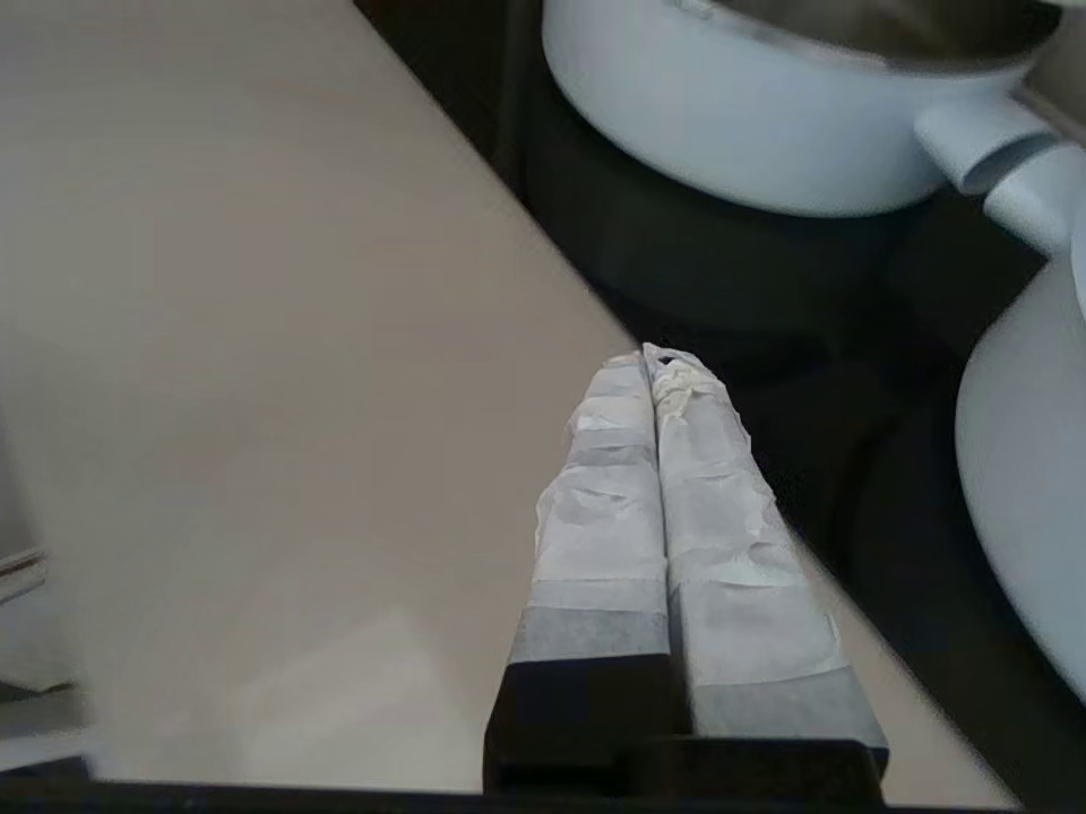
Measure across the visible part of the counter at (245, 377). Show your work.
Real size ≈ 26.5 cm
Edge pixels: (9, 444), (582, 282)
Size in the image = √((582 − 9)² + (444 − 282)²) = 595 px
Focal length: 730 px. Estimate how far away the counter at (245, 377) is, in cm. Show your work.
Distance = focal length × real size ÷ size in the image = 730 × 26.5 ÷ 595 = 32.5 cm
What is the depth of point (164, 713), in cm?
24.8
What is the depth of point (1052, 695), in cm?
29.8
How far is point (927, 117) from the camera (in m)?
0.40
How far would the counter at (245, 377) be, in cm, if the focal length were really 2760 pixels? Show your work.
Distance = focal length × real size ÷ size in the image = 2760 × 26.5 ÷ 595 = 122.9 cm
